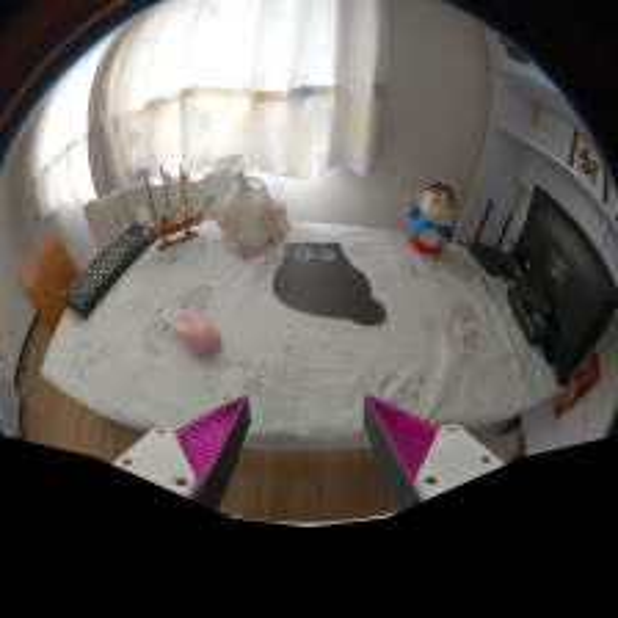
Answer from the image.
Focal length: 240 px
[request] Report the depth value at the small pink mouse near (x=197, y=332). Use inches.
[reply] 15.1 inches.
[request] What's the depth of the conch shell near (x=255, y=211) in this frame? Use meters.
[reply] 0.520 meters.
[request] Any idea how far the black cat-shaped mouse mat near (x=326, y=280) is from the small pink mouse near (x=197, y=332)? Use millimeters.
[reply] 304 millimeters.
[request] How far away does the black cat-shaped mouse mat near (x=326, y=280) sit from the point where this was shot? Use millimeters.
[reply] 548 millimeters.
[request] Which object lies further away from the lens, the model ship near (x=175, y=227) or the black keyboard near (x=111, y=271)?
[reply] The model ship.
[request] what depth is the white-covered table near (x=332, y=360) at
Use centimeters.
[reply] 41.7 centimeters.
